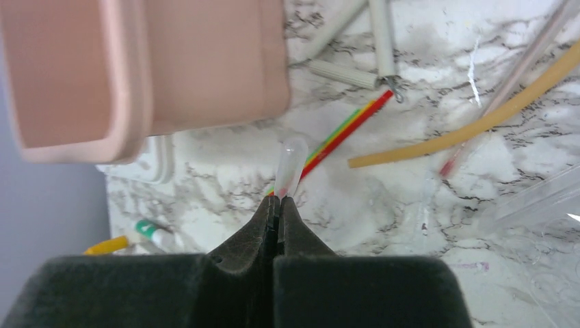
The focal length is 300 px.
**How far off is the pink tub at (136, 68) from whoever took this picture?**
~12.2cm

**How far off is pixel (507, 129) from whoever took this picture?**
~16.3cm

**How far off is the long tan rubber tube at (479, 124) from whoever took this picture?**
~16.2cm

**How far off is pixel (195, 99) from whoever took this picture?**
~15.9cm

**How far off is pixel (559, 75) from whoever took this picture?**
~14.4cm

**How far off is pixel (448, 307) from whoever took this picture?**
~3.0cm

